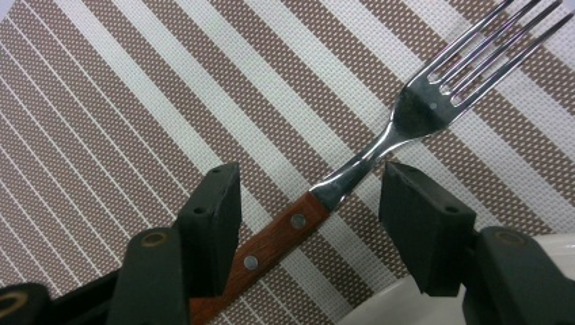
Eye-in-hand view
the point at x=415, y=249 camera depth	7.6 cm
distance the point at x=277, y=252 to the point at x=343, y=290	3.3 cm
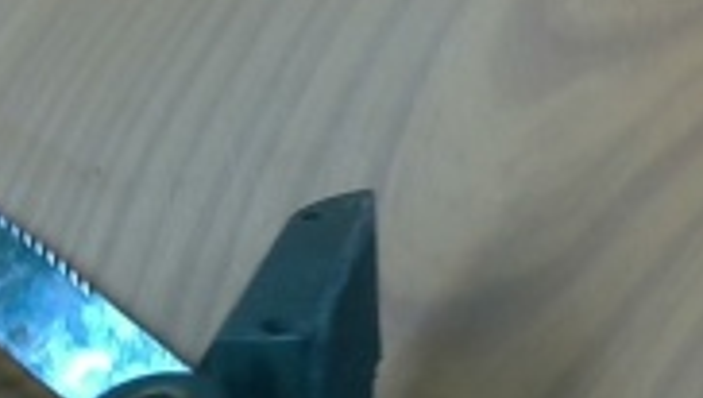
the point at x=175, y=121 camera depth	14.5 cm
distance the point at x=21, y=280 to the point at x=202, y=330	2.9 cm
